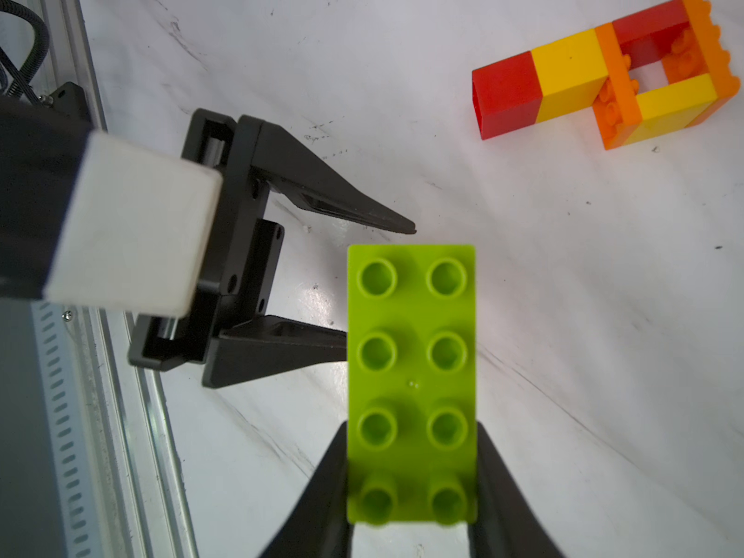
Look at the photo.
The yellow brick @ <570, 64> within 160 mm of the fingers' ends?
No
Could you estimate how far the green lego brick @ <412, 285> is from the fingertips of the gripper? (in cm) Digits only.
5.0
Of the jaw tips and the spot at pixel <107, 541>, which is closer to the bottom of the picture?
The spot at pixel <107, 541>
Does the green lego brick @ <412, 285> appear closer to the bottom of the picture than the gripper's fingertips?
No
